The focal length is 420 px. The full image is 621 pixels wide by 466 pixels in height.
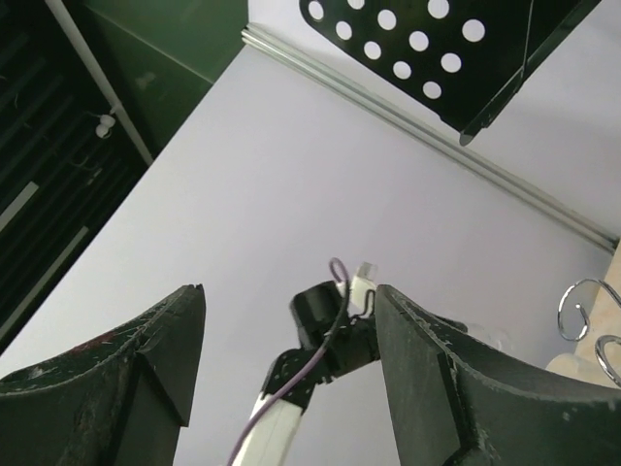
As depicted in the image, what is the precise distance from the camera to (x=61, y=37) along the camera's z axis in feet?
5.502

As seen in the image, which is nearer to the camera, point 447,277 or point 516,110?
point 516,110

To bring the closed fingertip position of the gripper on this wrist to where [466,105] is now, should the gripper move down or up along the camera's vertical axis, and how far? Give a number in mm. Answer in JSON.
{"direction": "up", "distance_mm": 169}

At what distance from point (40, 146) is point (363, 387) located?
2.028 m

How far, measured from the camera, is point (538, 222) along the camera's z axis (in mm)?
936

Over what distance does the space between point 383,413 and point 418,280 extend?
0.271 meters

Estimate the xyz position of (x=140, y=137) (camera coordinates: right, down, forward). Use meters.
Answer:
(-1.049, -0.588, 2.548)

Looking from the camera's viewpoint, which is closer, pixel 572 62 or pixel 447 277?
pixel 572 62

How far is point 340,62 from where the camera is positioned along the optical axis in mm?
914

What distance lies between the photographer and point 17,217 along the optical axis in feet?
7.015

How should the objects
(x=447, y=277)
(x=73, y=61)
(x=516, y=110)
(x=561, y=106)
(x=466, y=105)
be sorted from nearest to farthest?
(x=466, y=105) < (x=561, y=106) < (x=516, y=110) < (x=447, y=277) < (x=73, y=61)

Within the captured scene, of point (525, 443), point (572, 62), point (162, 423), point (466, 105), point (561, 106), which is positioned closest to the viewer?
point (525, 443)

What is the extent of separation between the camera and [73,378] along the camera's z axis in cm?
6.8

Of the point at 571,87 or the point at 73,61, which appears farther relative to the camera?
the point at 73,61

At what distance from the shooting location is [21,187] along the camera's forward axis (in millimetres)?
2063

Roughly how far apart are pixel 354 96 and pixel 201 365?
65.4 cm

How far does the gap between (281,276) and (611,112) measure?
0.632m

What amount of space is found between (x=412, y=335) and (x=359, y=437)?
30.85 inches

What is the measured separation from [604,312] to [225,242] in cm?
74.6

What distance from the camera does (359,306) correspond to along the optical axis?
1.951 feet

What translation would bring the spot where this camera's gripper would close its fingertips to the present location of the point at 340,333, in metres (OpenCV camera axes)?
(0.046, 0.107, 0.391)

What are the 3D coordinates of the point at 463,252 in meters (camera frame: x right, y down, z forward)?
(0.325, 0.043, 0.902)

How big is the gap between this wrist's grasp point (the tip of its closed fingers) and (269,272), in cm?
70.6

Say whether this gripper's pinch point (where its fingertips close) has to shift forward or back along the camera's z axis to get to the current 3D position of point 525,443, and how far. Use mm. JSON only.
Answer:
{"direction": "back", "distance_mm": 95}

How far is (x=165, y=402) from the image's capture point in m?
0.102

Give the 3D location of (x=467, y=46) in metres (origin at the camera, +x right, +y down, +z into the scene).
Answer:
(0.162, -0.193, 0.438)

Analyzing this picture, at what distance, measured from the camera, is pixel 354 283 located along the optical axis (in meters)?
0.611
